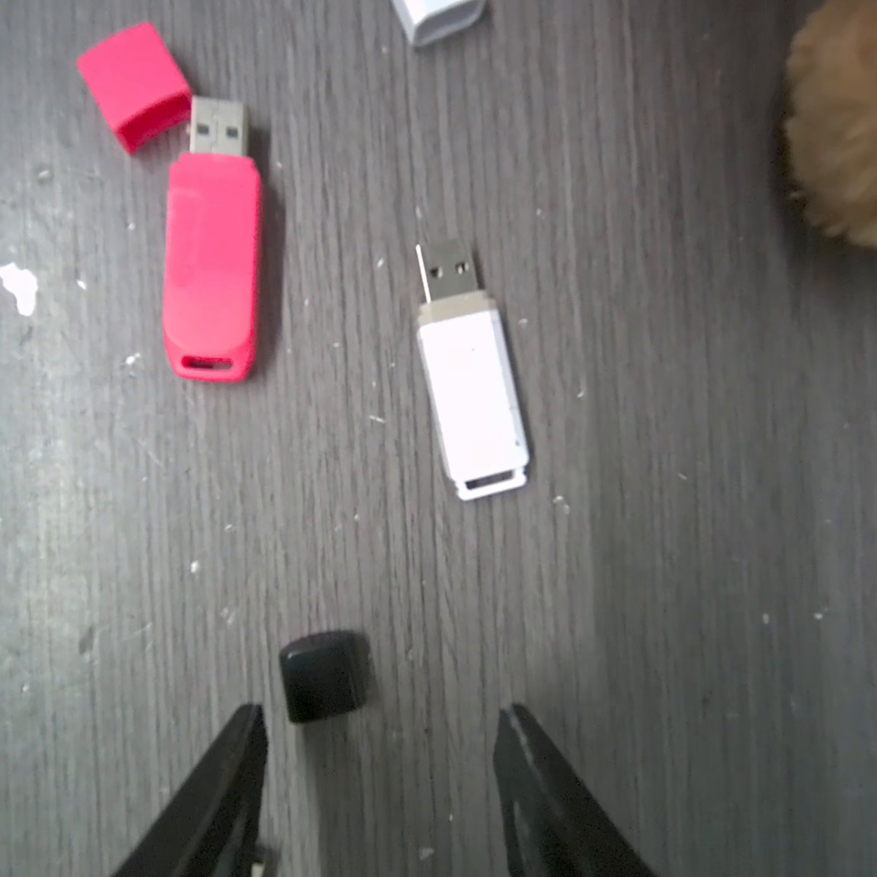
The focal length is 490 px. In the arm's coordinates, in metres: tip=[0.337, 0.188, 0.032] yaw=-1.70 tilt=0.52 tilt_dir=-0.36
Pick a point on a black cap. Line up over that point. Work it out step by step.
Black cap: at (324, 677)
Spot straight below the gripper: (383, 686)
Error right in the picture ≈ -0.014 m
Error up in the picture ≈ 0.004 m
Picture right, in the arm's axes = (cos(yaw), sin(yaw)) = (cos(-1.70), sin(-1.70)) = (-0.129, -0.992)
Picture up, in the arm's axes = (-sin(yaw), cos(yaw)) = (0.992, -0.129)
Move = error right * picture right + error up * picture up = -0.014 * (-0.129, -0.992) + 0.004 * (0.992, -0.129) = (0.006, 0.013) m
New position = tip + move = (0.337, 0.188) + (0.006, 0.013) = (0.343, 0.201) m
Distance to move = sqrt(0.006^2 + 0.013^2) = 0.014 m
Lined up already (within 0.02 m)? 0.014 < 0.02, so yes
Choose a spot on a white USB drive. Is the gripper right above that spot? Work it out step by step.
White USB drive: at (471, 382)
Spot straight below the gripper: (383, 686)
Error right in the picture ≈ 0.018 m
Error up in the picture ≈ 0.064 m
Picture right, in the arm's axes = (cos(yaw), sin(yaw)) = (cos(-1.70), sin(-1.70)) = (-0.129, -0.992)
Picture up, in the arm's axes = (-sin(yaw), cos(yaw)) = (0.992, -0.129)
Move = error right * picture right + error up * picture up = 0.018 * (-0.129, -0.992) + 0.064 * (0.992, -0.129) = (0.061, -0.026) m
New position = tip + move = (0.337, 0.188) + (0.061, -0.026) = (0.398, 0.162) m
Distance to move = sqrt(0.061^2 + (-0.026)^2) = 0.066 m
Lined up (within 0.02 m)? 0.066 >= 0.02, so no
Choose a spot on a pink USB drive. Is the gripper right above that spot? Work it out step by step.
Pink USB drive: at (210, 268)
Spot straight below the gripper: (383, 686)
Error right in the picture ≈ -0.037 m
Error up in the picture ≈ 0.085 m
Picture right, in the arm's axes = (cos(yaw), sin(yaw)) = (cos(-1.70), sin(-1.70)) = (-0.129, -0.992)
Picture up, in the arm's axes = (-sin(yaw), cos(yaw)) = (0.992, -0.129)
Move = error right * picture right + error up * picture up = -0.037 * (-0.129, -0.992) + 0.085 * (0.992, -0.129) = (0.089, 0.026) m
New position = tip + move = (0.337, 0.188) + (0.089, 0.026) = (0.426, 0.214) m
Distance to move = sqrt(0.089^2 + 0.026^2) = 0.093 m
Lined up (within 0.02 m)? 0.093 >= 0.02, so no
